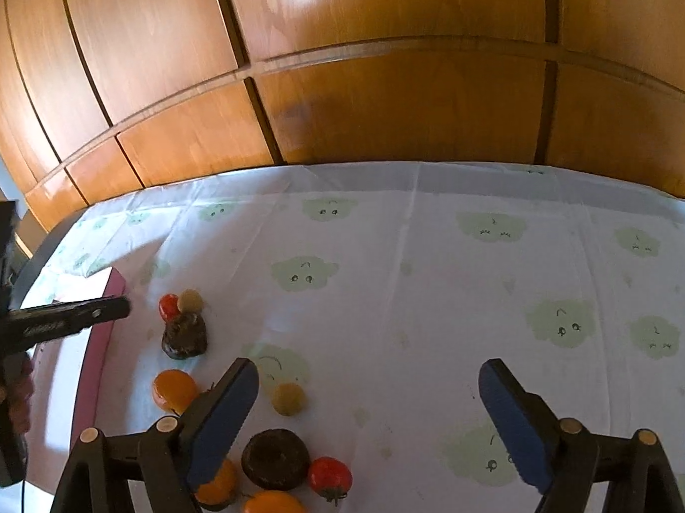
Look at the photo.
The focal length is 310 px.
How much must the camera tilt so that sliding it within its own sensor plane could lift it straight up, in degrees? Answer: 46
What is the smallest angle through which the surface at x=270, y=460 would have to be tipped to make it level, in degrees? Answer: 9
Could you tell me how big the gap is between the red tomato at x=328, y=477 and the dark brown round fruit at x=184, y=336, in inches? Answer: 5.4
